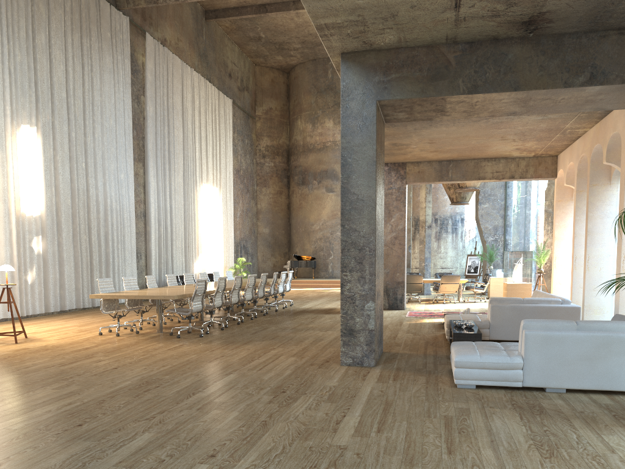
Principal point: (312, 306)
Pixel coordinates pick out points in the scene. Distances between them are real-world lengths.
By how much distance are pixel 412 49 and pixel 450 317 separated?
437 centimetres

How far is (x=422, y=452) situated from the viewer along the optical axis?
3.76 meters

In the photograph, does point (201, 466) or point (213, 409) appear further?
point (213, 409)

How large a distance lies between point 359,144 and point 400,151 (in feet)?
20.6

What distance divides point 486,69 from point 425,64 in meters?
0.70

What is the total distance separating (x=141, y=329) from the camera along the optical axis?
34.2ft

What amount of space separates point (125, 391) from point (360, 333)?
2.87m

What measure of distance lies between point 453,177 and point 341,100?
7.85 m

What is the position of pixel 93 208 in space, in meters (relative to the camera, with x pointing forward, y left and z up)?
(14.75, 6.02, 2.71)

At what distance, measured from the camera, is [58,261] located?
44.2 ft

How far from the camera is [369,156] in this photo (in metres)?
6.56

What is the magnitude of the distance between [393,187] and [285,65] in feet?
57.8

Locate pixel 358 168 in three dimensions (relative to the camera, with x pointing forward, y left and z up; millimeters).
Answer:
(6601, -567, 1700)

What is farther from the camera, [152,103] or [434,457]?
[152,103]

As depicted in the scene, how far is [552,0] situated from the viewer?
5.21m

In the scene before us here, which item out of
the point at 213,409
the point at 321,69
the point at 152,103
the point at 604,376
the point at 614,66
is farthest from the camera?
the point at 321,69

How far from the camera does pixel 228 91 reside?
24.7 metres

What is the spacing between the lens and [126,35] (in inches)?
637

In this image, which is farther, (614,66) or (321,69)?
(321,69)

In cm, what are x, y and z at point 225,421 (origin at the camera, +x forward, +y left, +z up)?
(450, 73, -96)

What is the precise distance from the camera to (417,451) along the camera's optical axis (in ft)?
12.4

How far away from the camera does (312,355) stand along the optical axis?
7.57 meters

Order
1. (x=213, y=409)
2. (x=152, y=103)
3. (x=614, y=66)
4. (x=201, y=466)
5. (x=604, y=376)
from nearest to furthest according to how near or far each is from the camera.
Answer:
(x=201, y=466), (x=213, y=409), (x=604, y=376), (x=614, y=66), (x=152, y=103)
